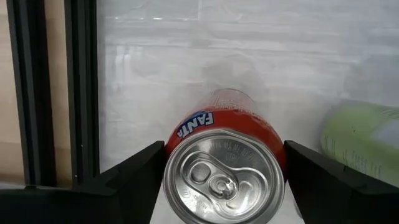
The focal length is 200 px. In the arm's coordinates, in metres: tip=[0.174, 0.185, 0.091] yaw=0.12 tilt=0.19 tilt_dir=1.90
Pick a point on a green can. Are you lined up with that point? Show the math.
Green can: at (365, 140)
Spot straight below the gripper: (219, 149)
Offset right in the image ≈ 0.104 m
Offset up in the image ≈ -0.005 m, ignoring height (the point only appears above the landing spot because of the viewpoint)
Image right, in the arm's axes = (cos(yaw), sin(yaw)) = (cos(0.12), sin(0.12)) = (0.993, 0.120)
Image up, in the arm's axes = (-sin(yaw), cos(yaw)) = (-0.120, 0.993)
Move = offset right * image right + offset up * image up = 0.104 * (0.993, 0.120) + (-0.005) * (-0.120, 0.993) = (0.104, 0.008) m
Target = tip + move = (0.174, 0.185) + (0.104, 0.008) = (0.278, 0.193) m
Distance to move = sqrt(0.104^2 + 0.008^2) = 0.104 m
Lined up (within 0.02 m)? 0.104 >= 0.02, so no
